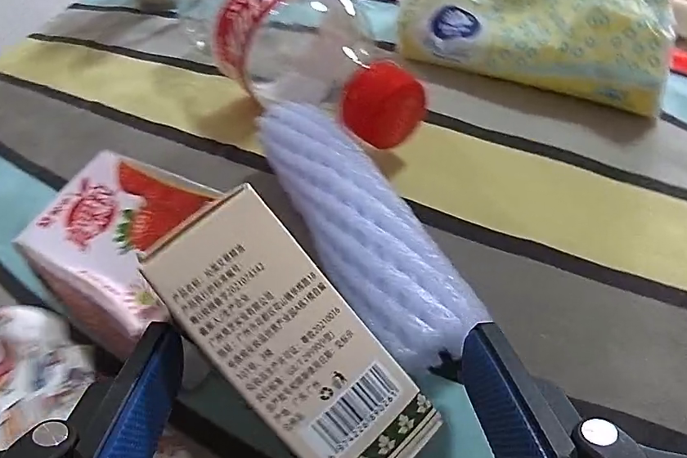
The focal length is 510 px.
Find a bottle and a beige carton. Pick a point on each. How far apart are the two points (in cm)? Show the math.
Bottle: pixel (285, 32), depth ~ 18.9 cm
Beige carton: pixel (285, 343), depth ~ 10.2 cm
Difference in the image plane ~ 9.7 cm
Depth difference = 18.9 - 10.2 = 8.7 cm
Total distance = sqrt(difference in the image plane**2 + depth difference**2) = sqrt(9.7**2 + 8.7**2) = 13.0 cm
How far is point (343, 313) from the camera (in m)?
0.108
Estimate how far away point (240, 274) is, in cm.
10.5
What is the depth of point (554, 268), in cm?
15.4
